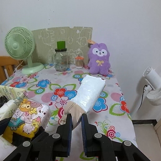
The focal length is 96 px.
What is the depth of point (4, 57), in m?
0.67
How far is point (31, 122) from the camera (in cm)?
11.4
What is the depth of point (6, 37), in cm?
39.0
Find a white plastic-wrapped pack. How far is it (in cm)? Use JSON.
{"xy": [88, 93], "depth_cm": 13.8}
